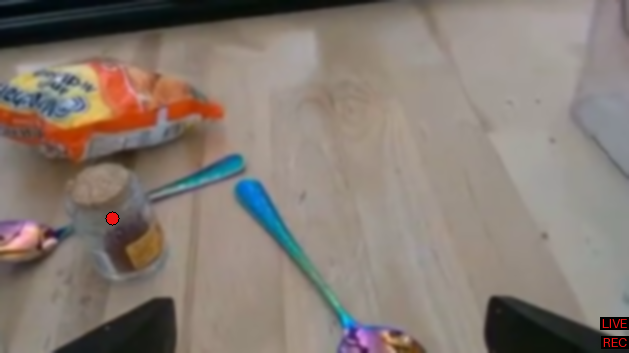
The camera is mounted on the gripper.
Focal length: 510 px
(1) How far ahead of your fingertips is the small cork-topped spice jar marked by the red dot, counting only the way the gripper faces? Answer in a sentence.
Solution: The along-axis distance from the fingertips to the small cork-topped spice jar marked by the red dot works out to 5.5 inches.
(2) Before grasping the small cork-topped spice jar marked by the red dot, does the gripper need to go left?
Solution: yes
